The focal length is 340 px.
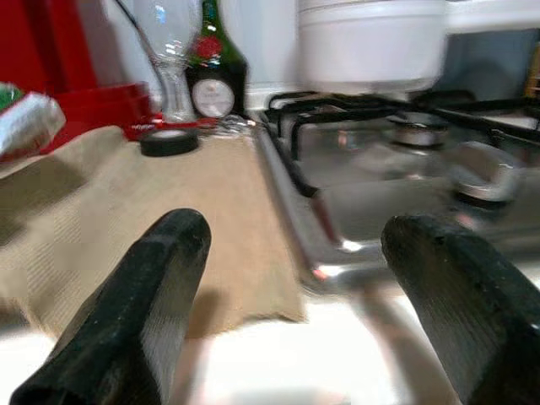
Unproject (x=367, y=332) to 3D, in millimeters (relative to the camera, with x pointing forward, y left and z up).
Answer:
(125, -36, -49)

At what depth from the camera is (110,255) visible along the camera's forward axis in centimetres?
16.7

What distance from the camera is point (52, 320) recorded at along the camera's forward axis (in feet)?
0.422

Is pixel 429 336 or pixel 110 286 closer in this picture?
pixel 110 286

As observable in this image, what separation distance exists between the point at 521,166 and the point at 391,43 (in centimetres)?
26.1

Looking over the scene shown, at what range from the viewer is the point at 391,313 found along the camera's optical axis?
13.3 cm

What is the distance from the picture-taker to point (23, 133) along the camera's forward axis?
0.176 m

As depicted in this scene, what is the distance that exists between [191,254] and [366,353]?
0.238ft

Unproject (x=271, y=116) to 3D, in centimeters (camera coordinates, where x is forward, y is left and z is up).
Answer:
(44.8, -0.3, 10.6)

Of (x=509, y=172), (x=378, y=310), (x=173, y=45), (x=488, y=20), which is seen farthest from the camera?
(x=173, y=45)

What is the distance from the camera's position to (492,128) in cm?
22.8

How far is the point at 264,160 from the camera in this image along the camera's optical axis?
30.9 cm

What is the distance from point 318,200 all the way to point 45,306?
0.443 ft

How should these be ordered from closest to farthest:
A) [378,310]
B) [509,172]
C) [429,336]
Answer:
[429,336] < [378,310] < [509,172]

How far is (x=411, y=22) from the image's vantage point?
36.7cm

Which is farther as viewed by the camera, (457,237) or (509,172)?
(509,172)

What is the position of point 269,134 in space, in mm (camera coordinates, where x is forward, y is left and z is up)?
(382, -1, 71)

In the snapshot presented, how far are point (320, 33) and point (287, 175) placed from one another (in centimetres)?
23.9

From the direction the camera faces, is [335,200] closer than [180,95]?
Yes

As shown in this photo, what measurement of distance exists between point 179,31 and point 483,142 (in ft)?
1.285

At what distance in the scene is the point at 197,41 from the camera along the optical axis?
0.465 m

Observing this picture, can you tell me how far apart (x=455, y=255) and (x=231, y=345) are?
0.082 meters

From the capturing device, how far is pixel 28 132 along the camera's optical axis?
7.06 inches
